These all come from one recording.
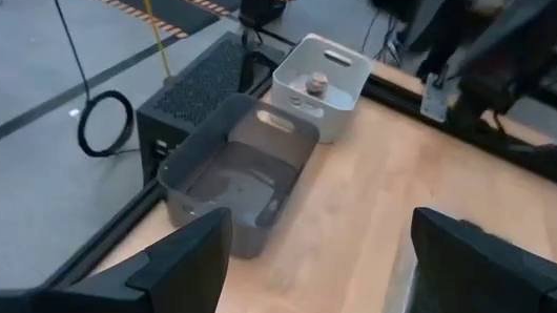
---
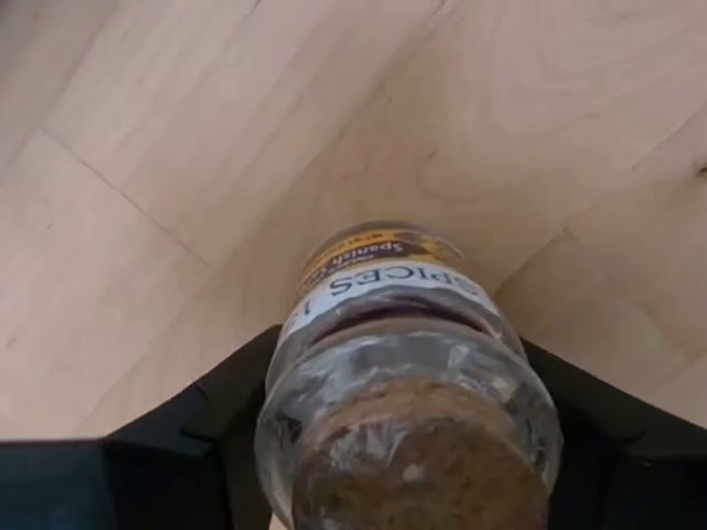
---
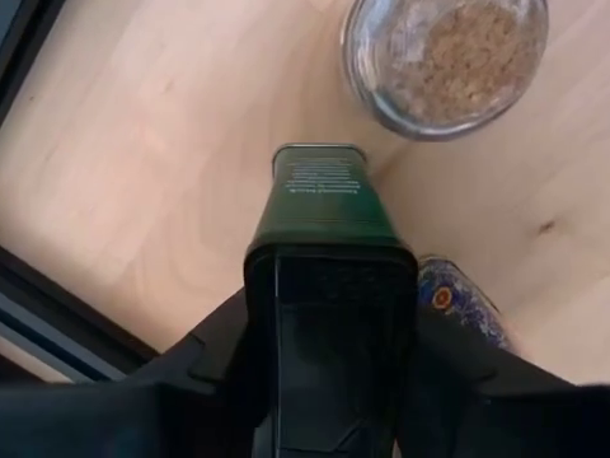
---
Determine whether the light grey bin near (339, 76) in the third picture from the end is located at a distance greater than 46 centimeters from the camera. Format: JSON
{"estimate": true}
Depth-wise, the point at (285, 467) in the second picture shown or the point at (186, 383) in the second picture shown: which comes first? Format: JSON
{"estimate": "point at (285, 467) in the second picture shown"}
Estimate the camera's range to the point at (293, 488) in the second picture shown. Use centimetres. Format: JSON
{"estimate_cm": 5.7}
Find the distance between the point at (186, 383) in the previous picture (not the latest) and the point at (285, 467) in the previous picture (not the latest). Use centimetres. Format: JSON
{"estimate_cm": 5.9}
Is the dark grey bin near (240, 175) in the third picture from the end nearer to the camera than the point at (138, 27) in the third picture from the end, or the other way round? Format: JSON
{"estimate": "dark grey bin near (240, 175) in the third picture from the end"}
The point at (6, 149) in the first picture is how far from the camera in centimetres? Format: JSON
{"estimate_cm": 144.2}
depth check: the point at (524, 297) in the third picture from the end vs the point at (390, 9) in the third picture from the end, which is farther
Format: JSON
{"estimate": "point at (390, 9) in the third picture from the end"}
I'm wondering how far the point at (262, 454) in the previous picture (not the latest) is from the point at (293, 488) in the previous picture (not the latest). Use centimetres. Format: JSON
{"estimate_cm": 0.8}
